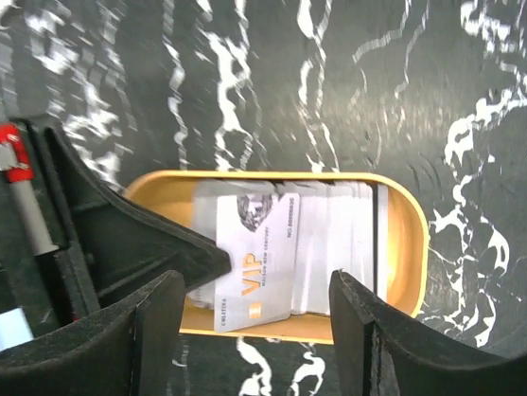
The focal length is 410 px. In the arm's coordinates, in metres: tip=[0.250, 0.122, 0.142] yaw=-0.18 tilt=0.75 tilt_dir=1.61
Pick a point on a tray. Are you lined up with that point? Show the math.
Tray: at (412, 237)
Going straight down, the gripper lands at: (295, 233)
Gap right in the picture ≈ 0.072 m
Gap up in the picture ≈ -0.001 m
Picture right, in the arm's axes = (cos(yaw), sin(yaw)) = (cos(-0.18), sin(-0.18)) = (0.984, -0.179)
Picture up, in the arm's axes = (-sin(yaw), cos(yaw)) = (0.179, 0.984)
Move = gap right * picture right + gap up * picture up = 0.072 * (0.984, -0.179) + (-0.001) * (0.179, 0.984) = (0.071, -0.014) m
New position = tip + move = (0.250, 0.122) + (0.071, -0.014) = (0.321, 0.108) m
Length of the move = sqrt(0.071^2 + (-0.014)^2) = 0.072 m
Lined up (within 0.02 m)? 0.072 >= 0.02, so no
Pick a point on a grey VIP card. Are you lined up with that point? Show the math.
Grey VIP card: at (257, 256)
Going straight down, the gripper lands at: (295, 233)
Gap right in the picture ≈ -0.023 m
Gap up in the picture ≈ -0.013 m
Picture right, in the arm's axes = (cos(yaw), sin(yaw)) = (cos(-0.18), sin(-0.18)) = (0.984, -0.179)
Picture up, in the arm's axes = (-sin(yaw), cos(yaw)) = (0.179, 0.984)
Move = gap right * picture right + gap up * picture up = -0.023 * (0.984, -0.179) + (-0.013) * (0.179, 0.984) = (-0.025, -0.009) m
New position = tip + move = (0.250, 0.122) + (-0.025, -0.009) = (0.225, 0.113) m
Length of the move = sqrt((-0.025)^2 + (-0.009)^2) = 0.027 m
Lined up (within 0.02 m)? 0.027 >= 0.02, so no
